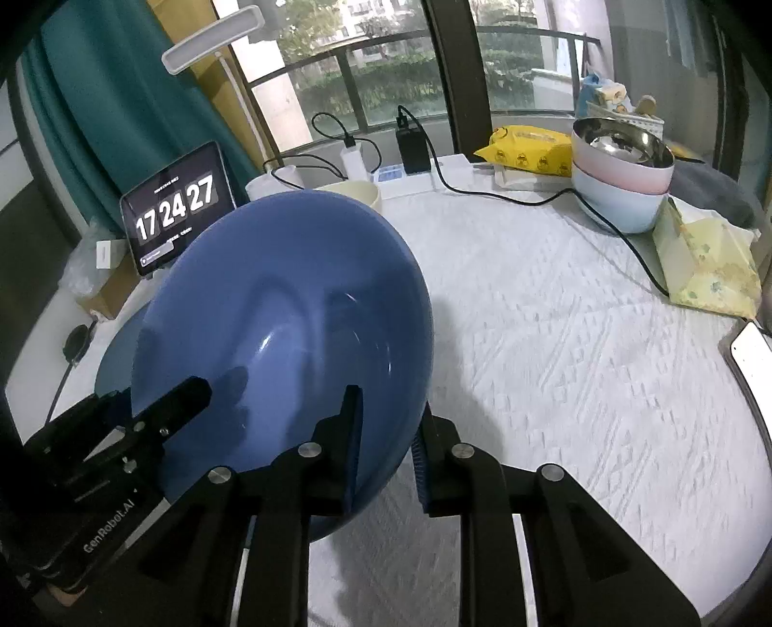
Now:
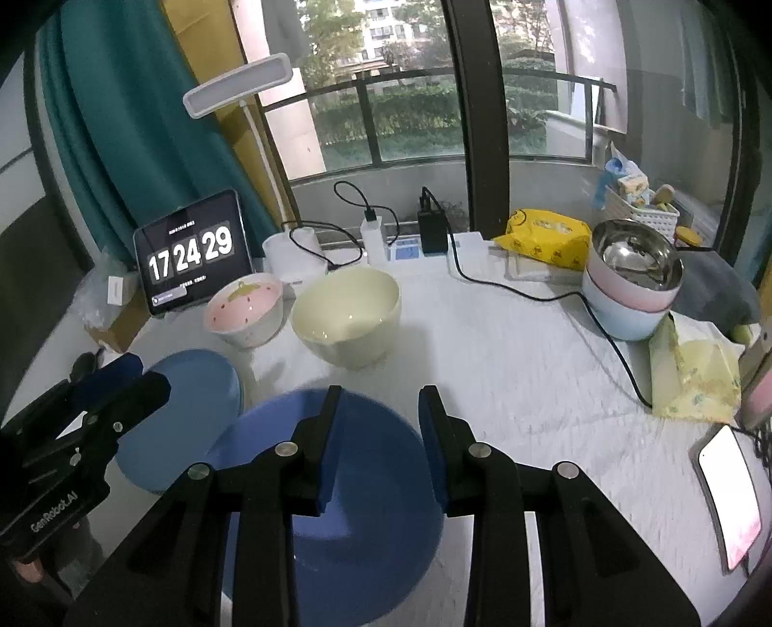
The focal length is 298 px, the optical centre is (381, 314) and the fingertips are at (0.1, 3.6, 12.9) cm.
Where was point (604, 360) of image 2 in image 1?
[608, 253]
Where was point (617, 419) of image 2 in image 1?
[633, 307]
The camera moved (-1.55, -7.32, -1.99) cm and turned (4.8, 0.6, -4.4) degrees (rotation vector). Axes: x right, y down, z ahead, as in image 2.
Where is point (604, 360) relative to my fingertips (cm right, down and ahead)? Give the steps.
Match in image 1: (608, 253)
Lens distortion: too large to triangulate
Depth by eye ≈ 25.1 cm
Right of the camera ≈ 24.0 cm
Down from the camera ≈ 4.9 cm
Offset = (right, down, depth) - fingertips = (24.0, 4.9, 25.1) - (0.1, 3.6, 12.9) = (23.9, 1.3, 12.2) cm
Between the fingers? no
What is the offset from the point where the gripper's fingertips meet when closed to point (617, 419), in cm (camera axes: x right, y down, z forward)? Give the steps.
Match in image 1: (633, 307)
Lens distortion: too large to triangulate
Depth by eye ≈ 20.0 cm
Right of the camera ≈ 22.1 cm
Down from the camera ≈ 9.8 cm
Offset = (right, down, depth) - fingertips = (22.1, 9.8, 20.0) - (0.1, 3.6, 12.9) = (22.0, 6.2, 7.1) cm
Between the fingers? no
